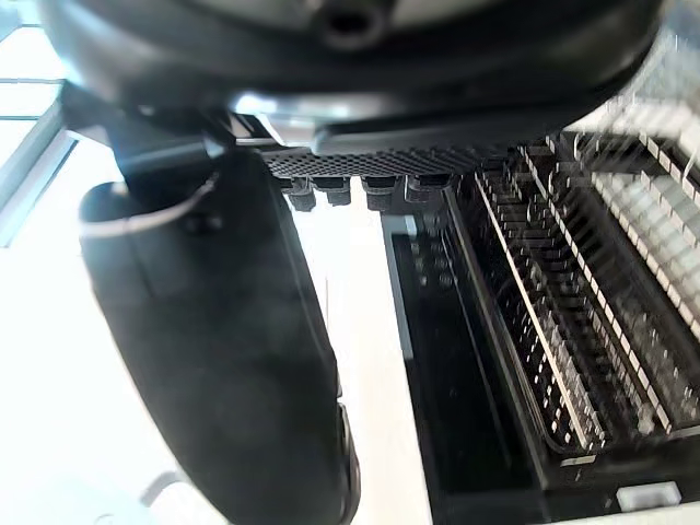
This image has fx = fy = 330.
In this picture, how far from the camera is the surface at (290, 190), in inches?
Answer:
4.5 in.
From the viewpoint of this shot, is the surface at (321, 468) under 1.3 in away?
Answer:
Nope.
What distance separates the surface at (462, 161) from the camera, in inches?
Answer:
3.3 in.
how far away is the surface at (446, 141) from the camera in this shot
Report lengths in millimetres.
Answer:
63 mm.
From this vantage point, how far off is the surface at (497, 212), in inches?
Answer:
19.0 in.
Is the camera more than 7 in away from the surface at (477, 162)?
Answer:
Nope.
